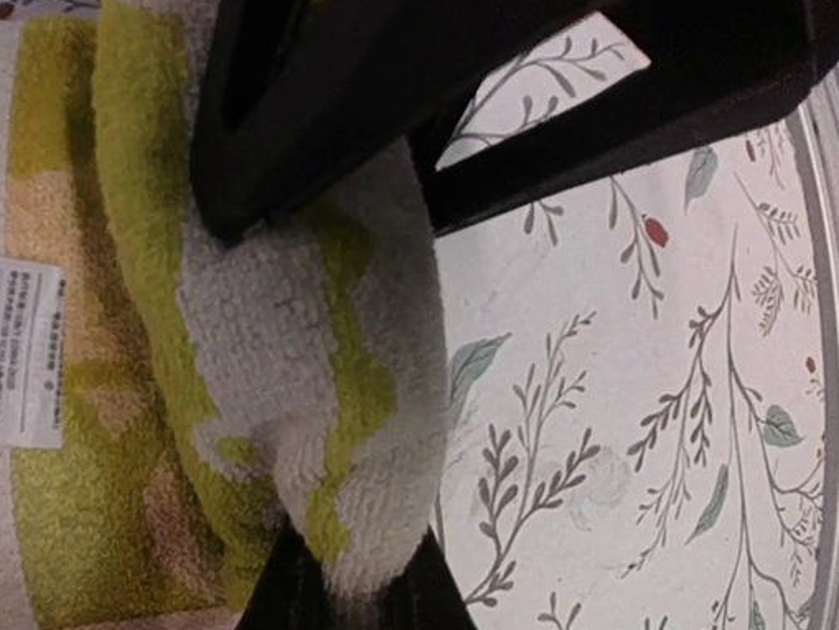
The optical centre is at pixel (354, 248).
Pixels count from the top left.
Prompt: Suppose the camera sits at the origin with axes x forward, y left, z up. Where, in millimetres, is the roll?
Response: (73, 6, -14)

